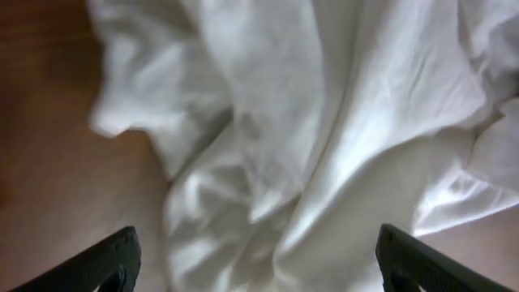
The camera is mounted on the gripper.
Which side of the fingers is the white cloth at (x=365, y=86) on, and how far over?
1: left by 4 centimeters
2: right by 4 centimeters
2: right by 4 centimeters
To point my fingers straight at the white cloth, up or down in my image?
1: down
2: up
2: up
